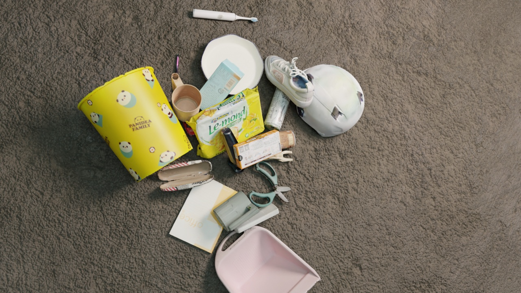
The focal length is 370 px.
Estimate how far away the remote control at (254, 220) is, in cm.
116.9
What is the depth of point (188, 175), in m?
1.08
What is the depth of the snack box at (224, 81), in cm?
115.1
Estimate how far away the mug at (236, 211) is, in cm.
111.6
